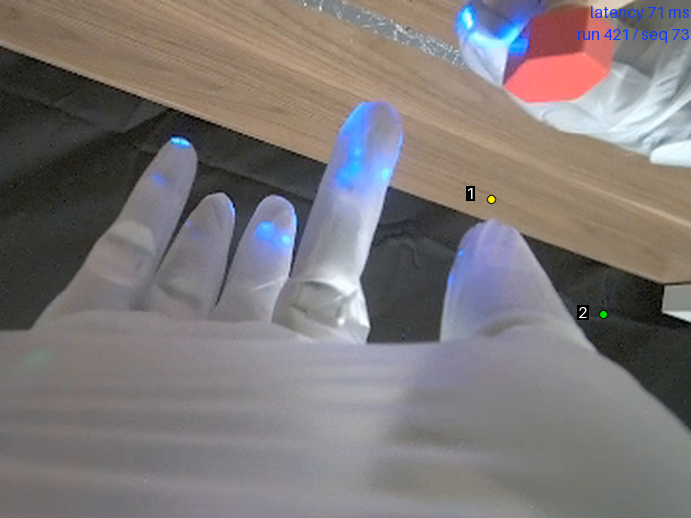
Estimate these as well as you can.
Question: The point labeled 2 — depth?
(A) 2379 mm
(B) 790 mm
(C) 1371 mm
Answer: (B)

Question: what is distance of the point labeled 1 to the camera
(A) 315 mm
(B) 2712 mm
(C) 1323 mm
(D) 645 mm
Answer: (D)

